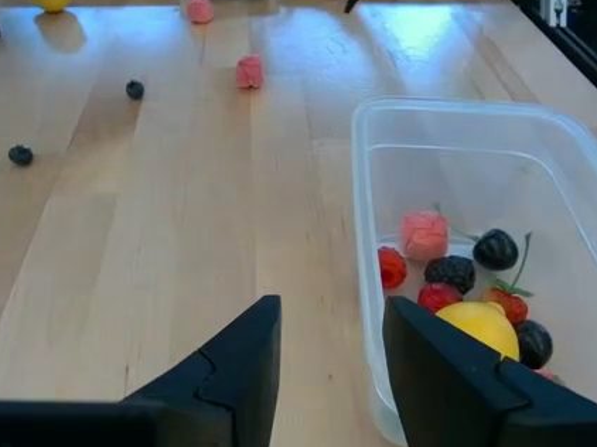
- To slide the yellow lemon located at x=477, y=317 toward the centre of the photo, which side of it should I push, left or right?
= right
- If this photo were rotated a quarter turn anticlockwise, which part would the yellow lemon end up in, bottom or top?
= top
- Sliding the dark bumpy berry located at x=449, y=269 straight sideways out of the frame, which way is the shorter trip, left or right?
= right
